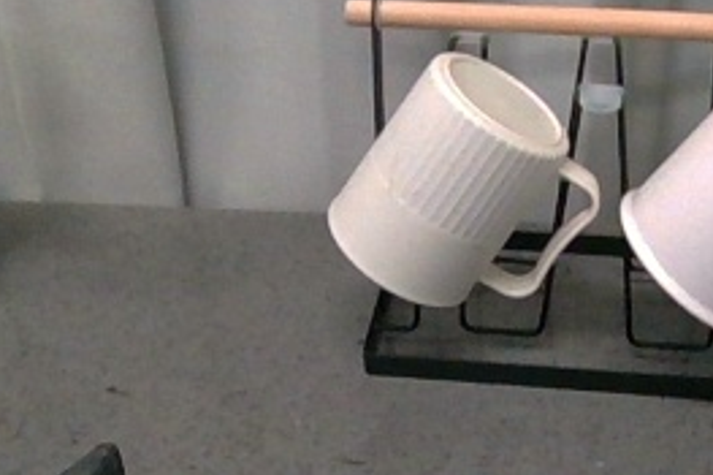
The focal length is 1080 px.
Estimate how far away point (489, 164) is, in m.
0.475
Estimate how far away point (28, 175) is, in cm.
71.5
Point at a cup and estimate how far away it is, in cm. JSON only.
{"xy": [470, 147], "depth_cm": 47.3}
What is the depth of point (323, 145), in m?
0.685
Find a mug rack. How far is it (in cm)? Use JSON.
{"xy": [603, 327], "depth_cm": 59.3}
